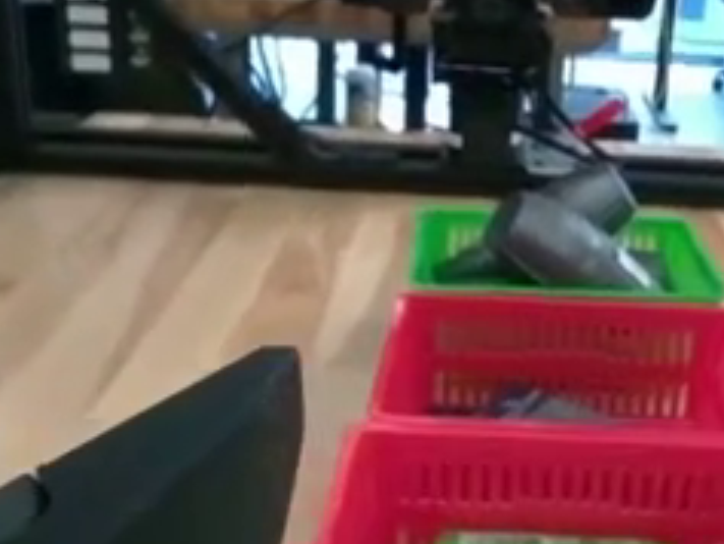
Looking at this photo, what's the depth of the point at (600, 276)?
=> Maybe 18.1 inches.
farther from camera: the point at (166, 221) or the point at (447, 459)?
=> My answer is the point at (166, 221).
is the point at (554, 542) behind the point at (157, 346) depth-wise
=> Nope
